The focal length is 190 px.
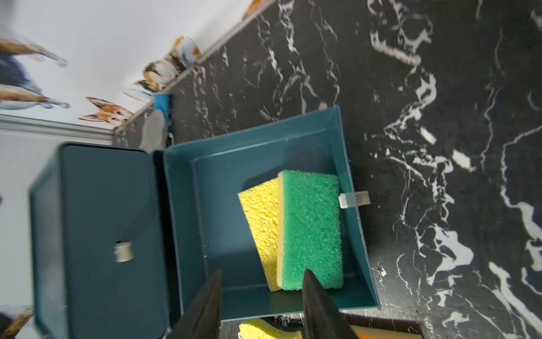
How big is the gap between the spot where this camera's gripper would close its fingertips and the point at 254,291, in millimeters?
172

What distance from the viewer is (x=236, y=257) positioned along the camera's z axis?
0.260 meters

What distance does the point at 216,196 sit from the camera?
27.1cm

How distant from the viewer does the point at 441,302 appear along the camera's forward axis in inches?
7.52

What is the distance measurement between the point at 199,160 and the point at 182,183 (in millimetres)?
44

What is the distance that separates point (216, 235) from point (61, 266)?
150 mm

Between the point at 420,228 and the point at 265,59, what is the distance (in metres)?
0.300

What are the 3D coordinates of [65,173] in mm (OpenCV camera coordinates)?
(-170, 1, 162)

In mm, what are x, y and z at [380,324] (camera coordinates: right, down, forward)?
(138, 165, 220)

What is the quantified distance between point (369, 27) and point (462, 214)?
0.214 metres

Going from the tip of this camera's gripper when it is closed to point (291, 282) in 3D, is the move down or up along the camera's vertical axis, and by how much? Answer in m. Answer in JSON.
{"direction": "down", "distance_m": 0.057}

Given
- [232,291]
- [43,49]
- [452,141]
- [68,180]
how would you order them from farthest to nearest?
[43,49] → [232,291] → [452,141] → [68,180]

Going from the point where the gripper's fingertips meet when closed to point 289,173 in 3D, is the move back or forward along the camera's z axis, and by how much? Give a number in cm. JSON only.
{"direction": "forward", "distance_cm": 12.5}

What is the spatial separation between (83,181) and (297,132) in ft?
0.741

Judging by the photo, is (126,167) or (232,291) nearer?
(126,167)

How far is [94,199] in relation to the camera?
0.174 meters

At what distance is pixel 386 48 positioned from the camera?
21.6 cm

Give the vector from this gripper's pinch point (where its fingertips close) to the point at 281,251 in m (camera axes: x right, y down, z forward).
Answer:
(0.019, 0.030, 0.112)

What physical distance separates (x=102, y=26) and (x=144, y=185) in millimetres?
328

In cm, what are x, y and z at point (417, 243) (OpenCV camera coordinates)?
(16.4, 7.1, 20.2)

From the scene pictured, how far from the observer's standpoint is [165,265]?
0.214 metres

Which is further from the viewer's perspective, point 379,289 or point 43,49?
point 43,49

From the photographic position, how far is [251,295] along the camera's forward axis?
0.771 ft

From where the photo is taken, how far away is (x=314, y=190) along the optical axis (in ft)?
0.726

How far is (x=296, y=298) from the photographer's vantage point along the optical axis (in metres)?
0.211

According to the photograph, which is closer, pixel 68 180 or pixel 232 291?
pixel 68 180

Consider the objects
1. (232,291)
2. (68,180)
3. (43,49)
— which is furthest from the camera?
(43,49)
